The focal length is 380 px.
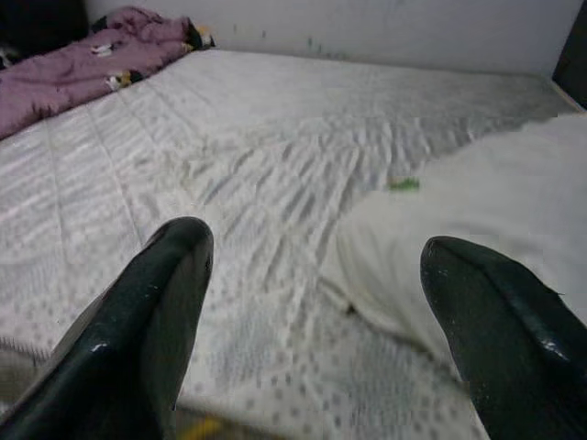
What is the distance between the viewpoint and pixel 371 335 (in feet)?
1.382

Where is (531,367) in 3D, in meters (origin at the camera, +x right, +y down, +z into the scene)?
(0.039, 0.024, 0.061)

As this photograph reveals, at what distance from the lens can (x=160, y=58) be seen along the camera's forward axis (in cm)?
129.6

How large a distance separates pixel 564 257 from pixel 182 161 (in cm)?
64.2

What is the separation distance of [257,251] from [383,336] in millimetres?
209

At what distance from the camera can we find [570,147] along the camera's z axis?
0.446 m

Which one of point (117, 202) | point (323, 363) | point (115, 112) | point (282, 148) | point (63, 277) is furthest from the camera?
point (115, 112)

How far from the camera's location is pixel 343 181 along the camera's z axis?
695mm

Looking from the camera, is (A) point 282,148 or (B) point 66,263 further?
(A) point 282,148

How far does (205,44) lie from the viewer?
1519mm

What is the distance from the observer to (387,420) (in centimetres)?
34.7

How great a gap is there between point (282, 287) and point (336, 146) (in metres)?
0.436

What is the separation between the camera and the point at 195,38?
1.480m

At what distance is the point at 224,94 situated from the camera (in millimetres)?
1085

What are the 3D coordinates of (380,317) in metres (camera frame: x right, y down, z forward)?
(0.096, 0.109, 0.416)

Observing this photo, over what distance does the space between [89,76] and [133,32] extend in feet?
1.612

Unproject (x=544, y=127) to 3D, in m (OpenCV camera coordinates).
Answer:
(0.352, -0.130, 0.521)

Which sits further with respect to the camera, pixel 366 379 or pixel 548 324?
pixel 366 379

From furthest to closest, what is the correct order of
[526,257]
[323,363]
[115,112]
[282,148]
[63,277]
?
1. [115,112]
2. [282,148]
3. [63,277]
4. [323,363]
5. [526,257]

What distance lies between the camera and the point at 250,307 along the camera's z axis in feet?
1.472

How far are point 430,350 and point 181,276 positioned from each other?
351mm

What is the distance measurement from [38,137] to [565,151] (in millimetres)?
982

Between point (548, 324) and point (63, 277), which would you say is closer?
point (548, 324)
